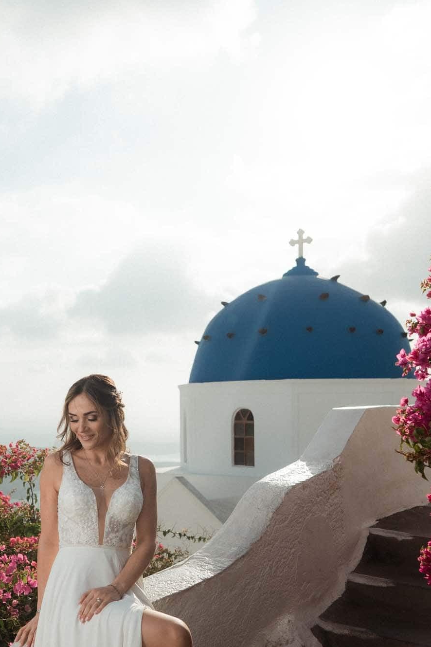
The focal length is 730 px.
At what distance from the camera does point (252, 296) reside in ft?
67.2

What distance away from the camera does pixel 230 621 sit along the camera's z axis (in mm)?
3443

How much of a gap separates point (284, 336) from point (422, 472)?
636 inches

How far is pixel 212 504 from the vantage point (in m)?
18.1

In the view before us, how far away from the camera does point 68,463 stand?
9.12 ft

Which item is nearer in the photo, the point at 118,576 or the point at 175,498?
the point at 118,576

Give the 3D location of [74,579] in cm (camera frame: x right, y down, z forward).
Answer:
(-51, 92, 253)

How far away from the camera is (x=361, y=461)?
467cm

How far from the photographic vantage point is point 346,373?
18.8 metres

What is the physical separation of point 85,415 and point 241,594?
4.60 feet

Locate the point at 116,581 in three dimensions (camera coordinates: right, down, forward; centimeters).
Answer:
(-36, 94, 257)

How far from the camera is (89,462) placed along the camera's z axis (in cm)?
284

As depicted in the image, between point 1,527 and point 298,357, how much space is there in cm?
1424

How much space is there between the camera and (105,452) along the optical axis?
112 inches

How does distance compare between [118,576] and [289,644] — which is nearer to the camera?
[118,576]

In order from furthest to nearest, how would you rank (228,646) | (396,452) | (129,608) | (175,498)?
(175,498) > (396,452) > (228,646) > (129,608)

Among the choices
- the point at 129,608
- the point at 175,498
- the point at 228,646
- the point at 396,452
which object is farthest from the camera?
the point at 175,498

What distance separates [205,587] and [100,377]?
1.18m

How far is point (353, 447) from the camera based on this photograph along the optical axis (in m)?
4.62

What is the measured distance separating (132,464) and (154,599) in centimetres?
65

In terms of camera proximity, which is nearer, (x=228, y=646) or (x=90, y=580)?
(x=90, y=580)

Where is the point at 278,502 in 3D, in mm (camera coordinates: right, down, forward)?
(347, 973, 3932)

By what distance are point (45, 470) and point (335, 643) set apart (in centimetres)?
202
